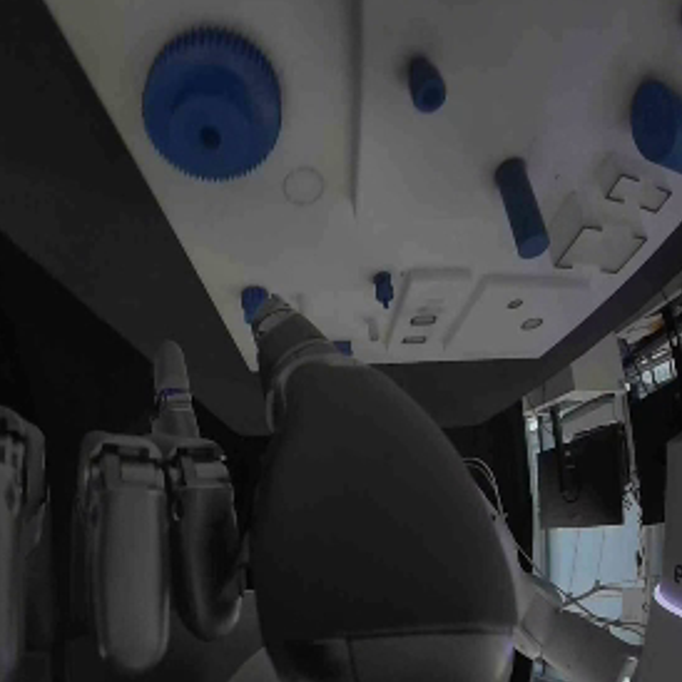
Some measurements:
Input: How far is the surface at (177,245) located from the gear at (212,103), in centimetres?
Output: It comes to 11.9cm.
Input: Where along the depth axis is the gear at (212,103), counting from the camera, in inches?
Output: It's about 4.4in away.
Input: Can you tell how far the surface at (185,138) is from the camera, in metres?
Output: Roughly 0.122m.
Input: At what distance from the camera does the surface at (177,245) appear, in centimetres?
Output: 21.0cm or so.
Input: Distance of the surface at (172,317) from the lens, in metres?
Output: Roughly 0.281m.
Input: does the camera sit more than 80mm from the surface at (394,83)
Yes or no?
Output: yes
